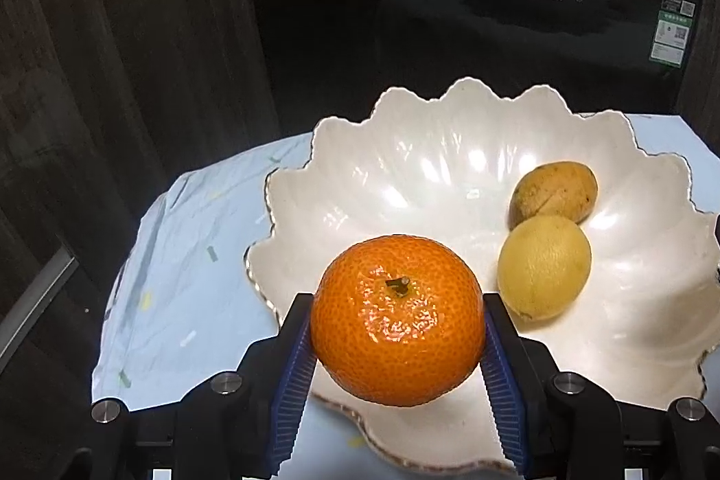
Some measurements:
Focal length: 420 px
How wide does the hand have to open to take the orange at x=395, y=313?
Something like 42 millimeters.
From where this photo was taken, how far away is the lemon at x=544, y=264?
Around 212 millimeters.
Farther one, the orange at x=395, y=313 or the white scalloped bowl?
The white scalloped bowl is farther.
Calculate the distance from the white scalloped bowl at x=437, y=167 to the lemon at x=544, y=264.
I'd say 131 millimeters.
